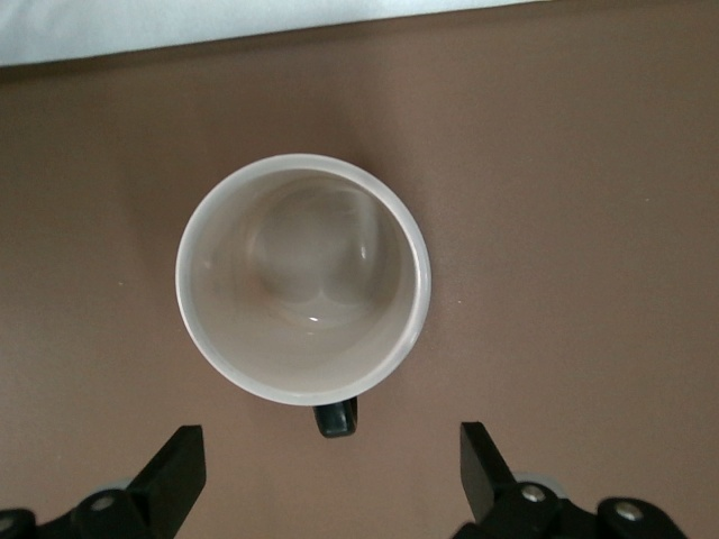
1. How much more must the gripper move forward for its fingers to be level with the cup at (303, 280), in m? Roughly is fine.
0.09
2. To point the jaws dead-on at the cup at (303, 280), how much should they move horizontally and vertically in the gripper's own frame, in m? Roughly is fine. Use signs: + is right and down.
(-0.02, -0.05)
